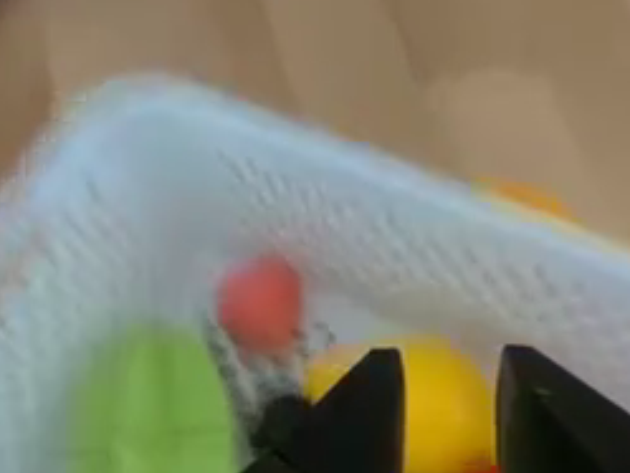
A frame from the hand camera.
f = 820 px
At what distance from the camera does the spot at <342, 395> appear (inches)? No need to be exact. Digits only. 3
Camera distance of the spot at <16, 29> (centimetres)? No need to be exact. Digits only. 36
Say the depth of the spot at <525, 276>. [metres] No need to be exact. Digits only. 0.20
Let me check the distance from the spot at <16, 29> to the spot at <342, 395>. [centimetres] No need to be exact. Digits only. 32
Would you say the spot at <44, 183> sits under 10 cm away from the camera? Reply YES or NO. NO.
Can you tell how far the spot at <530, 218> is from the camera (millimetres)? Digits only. 192
